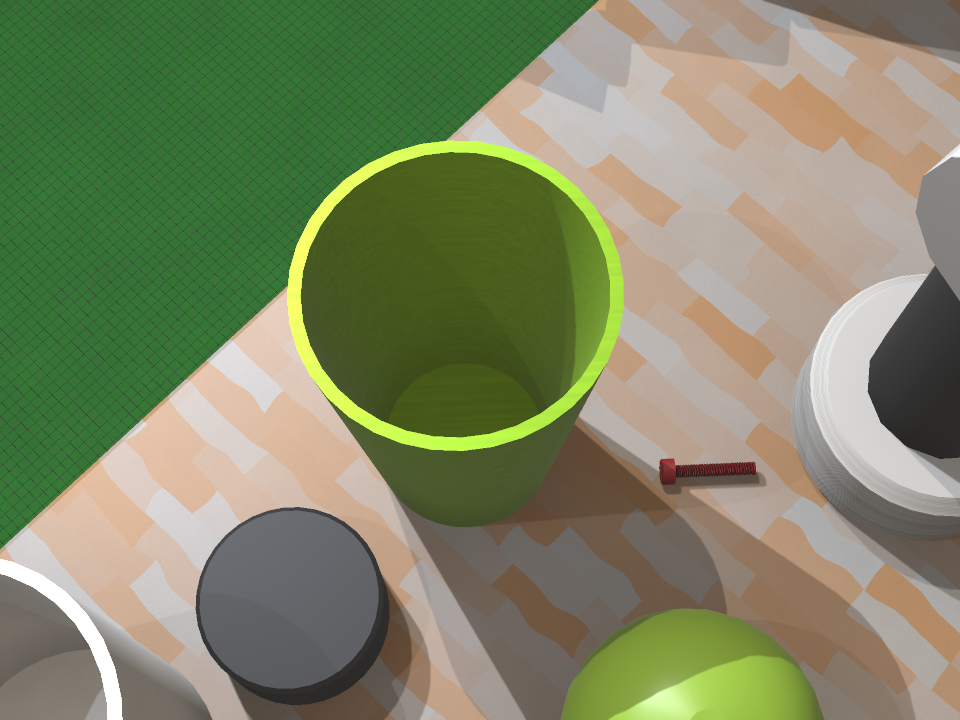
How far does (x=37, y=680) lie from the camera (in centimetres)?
39.5

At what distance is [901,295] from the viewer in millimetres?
400

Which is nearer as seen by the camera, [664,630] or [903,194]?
[664,630]

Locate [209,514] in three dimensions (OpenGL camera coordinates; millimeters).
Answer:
(-79, -45, -415)

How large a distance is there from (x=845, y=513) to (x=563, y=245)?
5.14 inches

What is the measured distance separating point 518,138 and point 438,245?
10.5 centimetres

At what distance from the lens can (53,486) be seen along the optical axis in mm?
1222

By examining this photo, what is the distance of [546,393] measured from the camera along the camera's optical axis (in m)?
0.405

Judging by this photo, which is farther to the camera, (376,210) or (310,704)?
(310,704)

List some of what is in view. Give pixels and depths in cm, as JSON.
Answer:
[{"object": "cylinder", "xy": [293, 605], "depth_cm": 38.0}, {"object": "cup", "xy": [457, 320], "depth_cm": 40.2}]

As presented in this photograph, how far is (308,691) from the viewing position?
37.4 centimetres

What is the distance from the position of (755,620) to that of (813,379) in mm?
70

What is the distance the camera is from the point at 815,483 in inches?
16.25

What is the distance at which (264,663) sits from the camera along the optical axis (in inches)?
14.77

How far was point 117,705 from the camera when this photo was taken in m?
0.287

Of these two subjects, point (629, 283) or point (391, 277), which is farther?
point (629, 283)

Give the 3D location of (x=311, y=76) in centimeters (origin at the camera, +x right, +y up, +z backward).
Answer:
(-16.1, 27.0, -136.1)

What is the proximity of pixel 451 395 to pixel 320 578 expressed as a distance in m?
0.072
